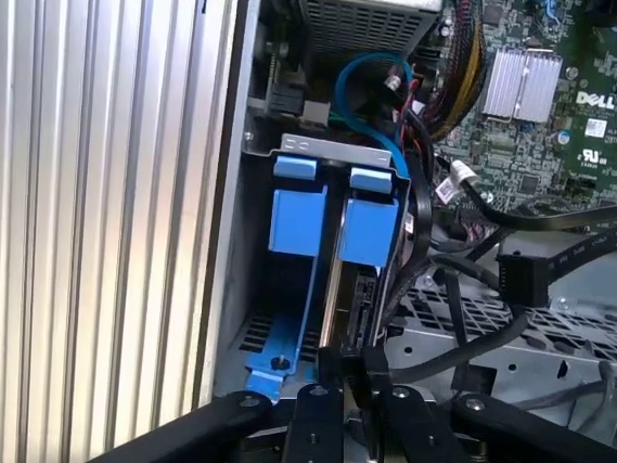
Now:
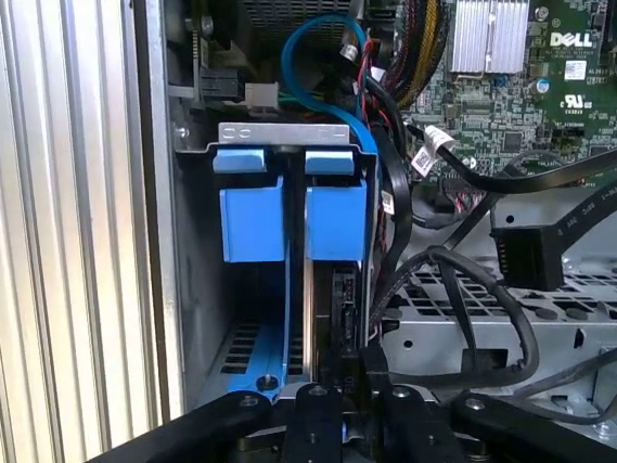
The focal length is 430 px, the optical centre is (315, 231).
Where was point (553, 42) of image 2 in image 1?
[579, 100]
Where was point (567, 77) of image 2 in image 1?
[588, 133]
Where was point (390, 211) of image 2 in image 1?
[410, 231]
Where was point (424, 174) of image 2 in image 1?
[445, 201]
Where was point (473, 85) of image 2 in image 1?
[500, 127]
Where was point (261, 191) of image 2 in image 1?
[309, 195]
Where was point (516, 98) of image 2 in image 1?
[538, 145]
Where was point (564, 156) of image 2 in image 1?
[574, 204]
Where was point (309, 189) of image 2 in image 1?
[350, 200]
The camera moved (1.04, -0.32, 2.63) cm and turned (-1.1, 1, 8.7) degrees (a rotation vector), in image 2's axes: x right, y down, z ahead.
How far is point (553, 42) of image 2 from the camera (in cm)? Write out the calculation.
Same point in image 1: (579, 100)
Lens distortion: small
Corrected for the turn = (579, 100) rotated by (1.1, -1, -8.7) degrees = (547, 54)
Disparity in y = 54 − 42 = 12 px
Pixels from centre = 54 − 231 = -177 px
Depth = (focal length × move down − pixels from centre × move ahead) ÷ disparity = (430 × (-0.32) − (-177) × 2.63) ÷ 12 = (-137.6 − (-465.51)) ÷ 12 = 327.91 ÷ 12 = 27.3 cm
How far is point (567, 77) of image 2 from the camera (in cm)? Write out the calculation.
Same point in image 1: (588, 133)
Lens distortion: small
Corrected for the turn = (588, 133) rotated by (1.1, -1, -8.7) degrees = (561, 86)
Disparity in y = 86 − 77 = 9 px, too small to triangulate
Estimated depth ≈ 26.8 cm
